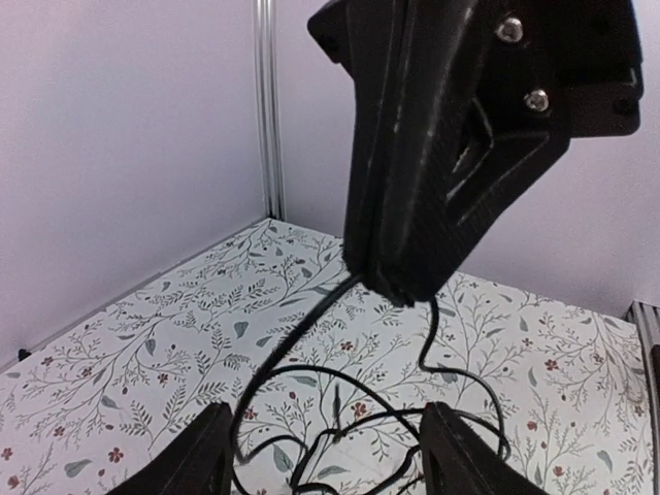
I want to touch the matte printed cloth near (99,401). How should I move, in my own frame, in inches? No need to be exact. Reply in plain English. 10 in to the left, 8 in down and 5 in forward from the fingertips.
